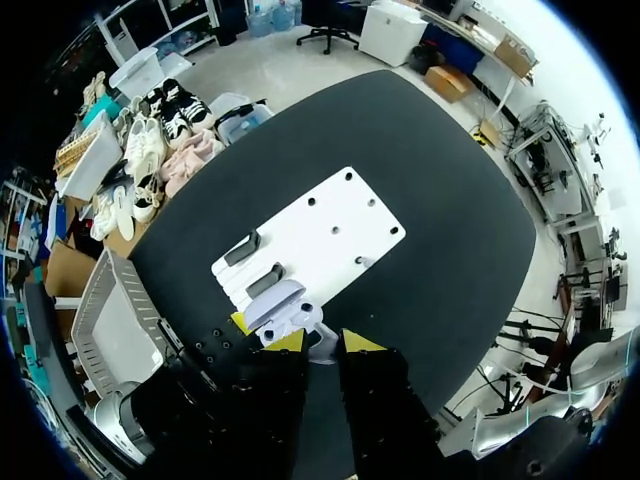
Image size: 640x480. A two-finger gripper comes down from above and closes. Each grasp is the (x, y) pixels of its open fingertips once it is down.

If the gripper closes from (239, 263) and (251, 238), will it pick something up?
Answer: No

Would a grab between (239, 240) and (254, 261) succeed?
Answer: Yes

